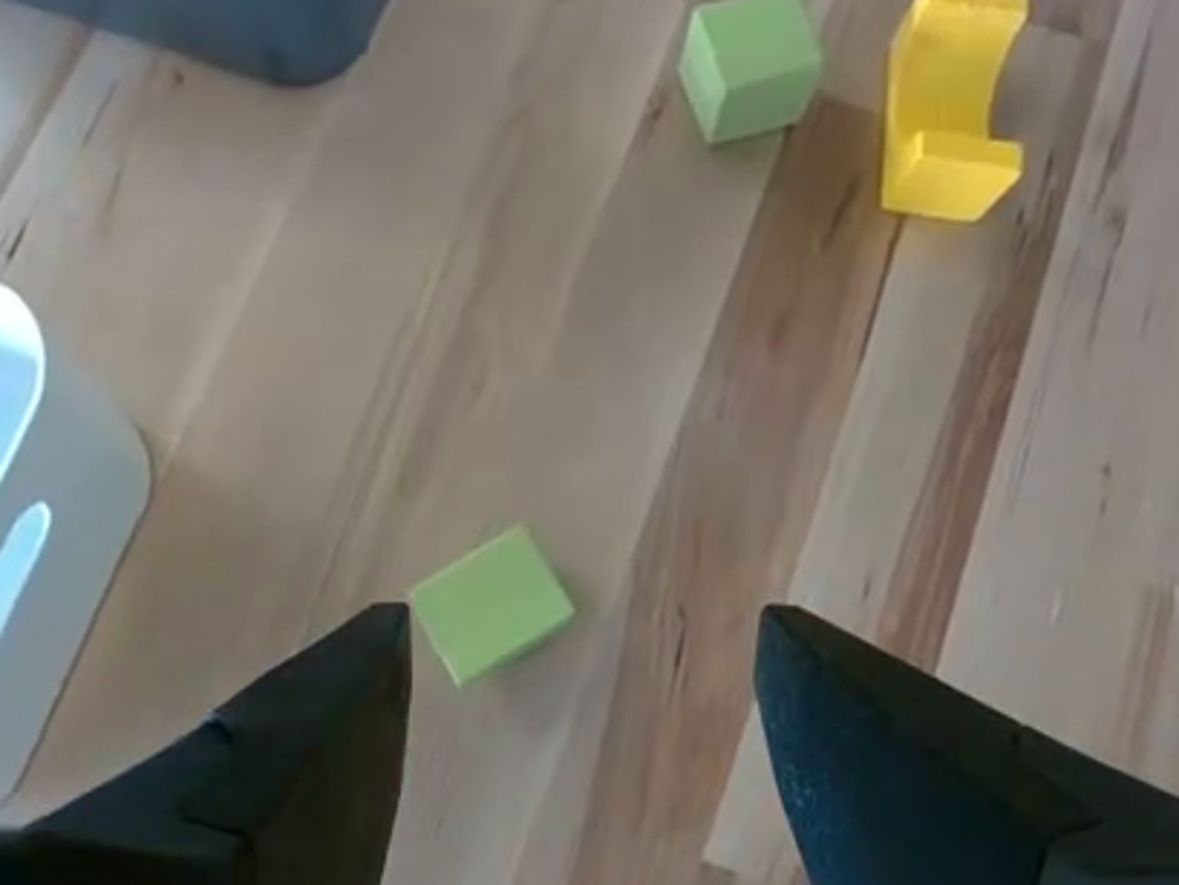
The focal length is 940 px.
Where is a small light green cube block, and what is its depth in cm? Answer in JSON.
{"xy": [491, 606], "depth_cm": 24.6}
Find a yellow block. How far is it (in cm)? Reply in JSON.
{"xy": [952, 168], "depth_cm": 26.2}
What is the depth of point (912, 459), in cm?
27.0
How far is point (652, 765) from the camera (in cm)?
25.3
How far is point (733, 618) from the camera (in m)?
0.26
